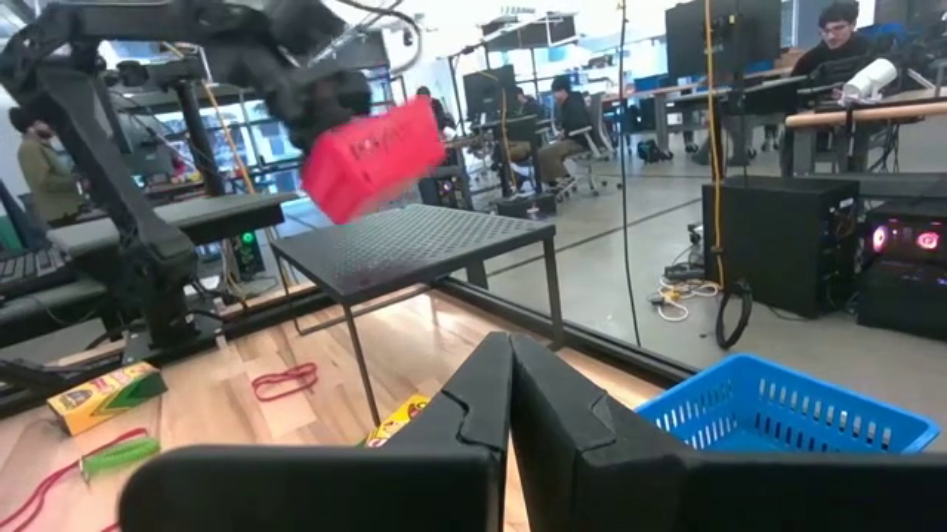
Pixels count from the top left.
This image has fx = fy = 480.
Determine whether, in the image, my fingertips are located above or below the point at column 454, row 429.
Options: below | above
above
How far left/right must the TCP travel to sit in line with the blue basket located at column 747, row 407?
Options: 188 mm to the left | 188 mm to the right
188 mm to the right
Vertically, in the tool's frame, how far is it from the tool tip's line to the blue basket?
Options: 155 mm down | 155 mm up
155 mm down
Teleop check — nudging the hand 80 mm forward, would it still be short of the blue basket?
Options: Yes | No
Yes
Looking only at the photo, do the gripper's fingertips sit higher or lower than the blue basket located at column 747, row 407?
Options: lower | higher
higher
